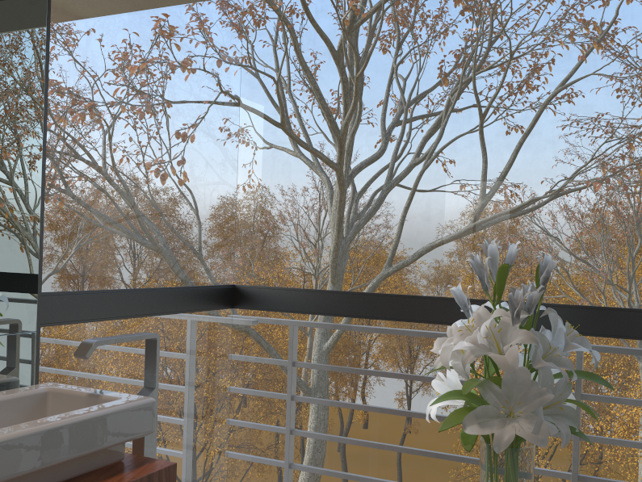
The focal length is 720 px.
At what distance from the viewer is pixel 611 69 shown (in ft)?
13.8

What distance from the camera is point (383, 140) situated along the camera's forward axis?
1712 cm

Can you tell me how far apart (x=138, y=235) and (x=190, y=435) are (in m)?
8.02

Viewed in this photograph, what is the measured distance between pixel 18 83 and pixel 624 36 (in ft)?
11.7

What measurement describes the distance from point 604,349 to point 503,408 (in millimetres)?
4137

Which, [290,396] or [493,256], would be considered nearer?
[493,256]

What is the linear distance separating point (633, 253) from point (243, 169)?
2881 centimetres

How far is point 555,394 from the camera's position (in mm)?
1797

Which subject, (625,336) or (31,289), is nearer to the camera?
(31,289)

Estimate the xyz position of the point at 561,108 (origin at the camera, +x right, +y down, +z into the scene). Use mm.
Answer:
(1452, -798, 4347)

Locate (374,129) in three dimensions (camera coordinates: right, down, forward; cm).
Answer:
(37, -78, 503)

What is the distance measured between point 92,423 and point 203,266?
13.2 metres

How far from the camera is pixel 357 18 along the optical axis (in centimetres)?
1657

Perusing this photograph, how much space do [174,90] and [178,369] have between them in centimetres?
3072

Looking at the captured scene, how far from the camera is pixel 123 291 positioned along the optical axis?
2.22 m

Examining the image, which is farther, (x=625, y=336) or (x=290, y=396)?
(x=290, y=396)

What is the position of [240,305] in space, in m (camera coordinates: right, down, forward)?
(-0.31, 0.25, 2.76)

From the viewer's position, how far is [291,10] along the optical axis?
63.5ft

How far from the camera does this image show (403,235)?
4823 mm

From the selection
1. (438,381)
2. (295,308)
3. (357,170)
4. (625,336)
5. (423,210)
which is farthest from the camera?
(357,170)

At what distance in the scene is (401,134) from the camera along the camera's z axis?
15808mm

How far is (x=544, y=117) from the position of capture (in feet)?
14.4

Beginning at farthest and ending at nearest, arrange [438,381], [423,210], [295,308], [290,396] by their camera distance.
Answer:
[290,396] > [423,210] > [295,308] > [438,381]
